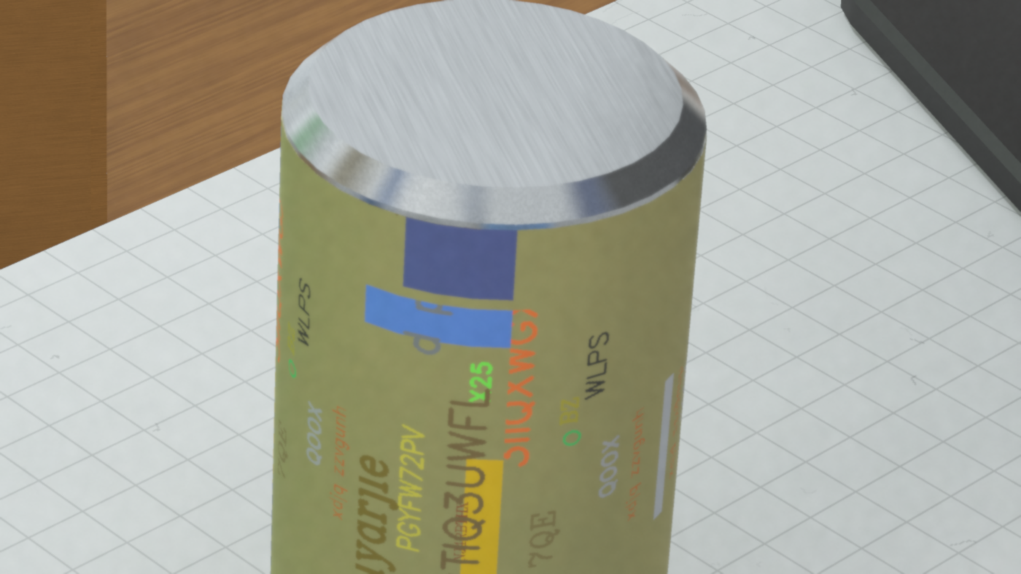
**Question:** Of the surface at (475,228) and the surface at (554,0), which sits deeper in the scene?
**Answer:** The surface at (554,0).

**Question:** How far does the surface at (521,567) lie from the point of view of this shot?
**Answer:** 0.639 m.

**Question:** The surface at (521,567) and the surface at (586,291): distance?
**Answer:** 0.051 m.

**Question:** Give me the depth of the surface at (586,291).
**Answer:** 0.614 m.

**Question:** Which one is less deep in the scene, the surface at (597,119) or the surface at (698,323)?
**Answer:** The surface at (597,119).

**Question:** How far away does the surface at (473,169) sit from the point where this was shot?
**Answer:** 0.609 m.

